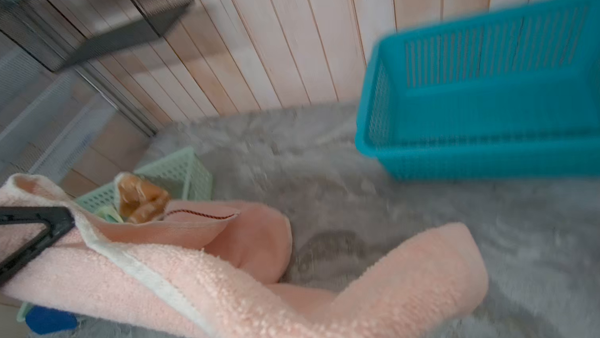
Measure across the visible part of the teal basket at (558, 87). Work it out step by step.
True size ≈ 24.3 cm
Opposite edges: (515, 8), (551, 176)
Size in pixels = √((551 - 515)² + (176 - 8)²) = 172 px
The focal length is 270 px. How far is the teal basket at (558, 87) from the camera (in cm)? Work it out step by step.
Depth = focal length · true size / size in pixels = 270 · 24.3 / 172 = 38.1 cm
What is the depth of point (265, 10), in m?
0.492
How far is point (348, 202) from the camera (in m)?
0.453
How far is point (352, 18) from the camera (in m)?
0.467
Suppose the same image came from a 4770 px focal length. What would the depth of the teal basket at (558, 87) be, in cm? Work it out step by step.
Depth = focal length · true size / size in pixels = 4770 · 24.3 / 172 = 673.9 cm
